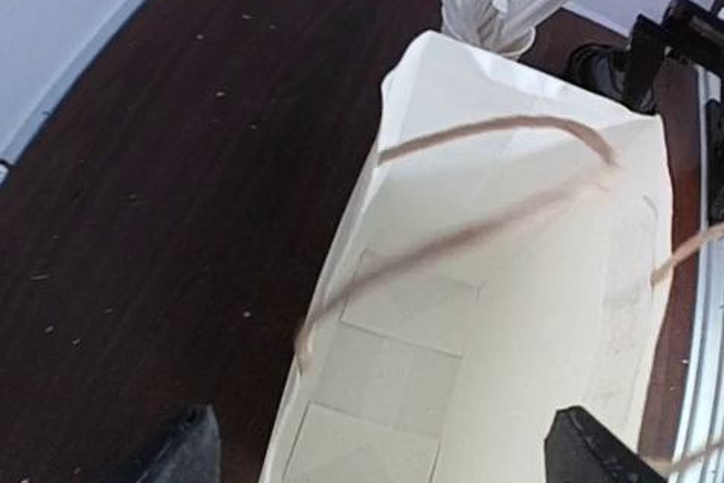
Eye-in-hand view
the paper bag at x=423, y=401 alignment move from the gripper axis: right: 0.031 m, down: 0.219 m
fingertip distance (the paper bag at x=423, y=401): 0.294 m
